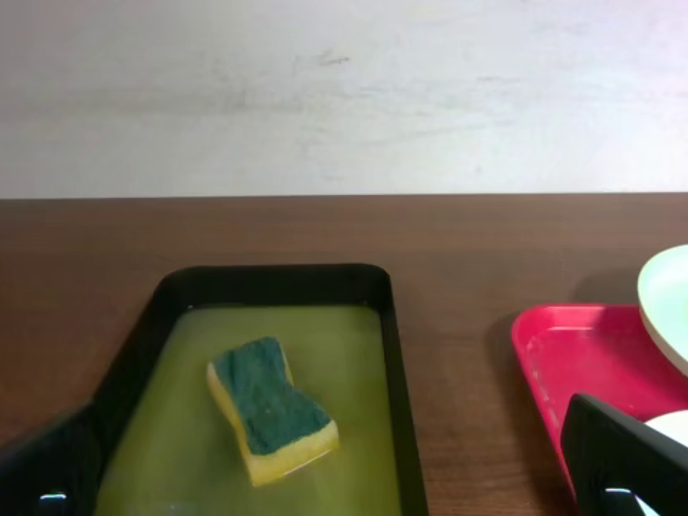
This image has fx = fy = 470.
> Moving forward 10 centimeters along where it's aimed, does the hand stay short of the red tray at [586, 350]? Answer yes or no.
yes
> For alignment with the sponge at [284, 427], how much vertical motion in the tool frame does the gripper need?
13.2 centimeters down
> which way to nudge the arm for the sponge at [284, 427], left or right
left
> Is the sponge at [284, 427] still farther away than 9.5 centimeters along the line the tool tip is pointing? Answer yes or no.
yes
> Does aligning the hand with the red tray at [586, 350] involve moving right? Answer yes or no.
yes
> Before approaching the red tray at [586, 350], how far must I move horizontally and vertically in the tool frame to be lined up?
18.8 centimeters right / 14.3 centimeters down
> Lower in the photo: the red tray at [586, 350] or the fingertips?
the fingertips
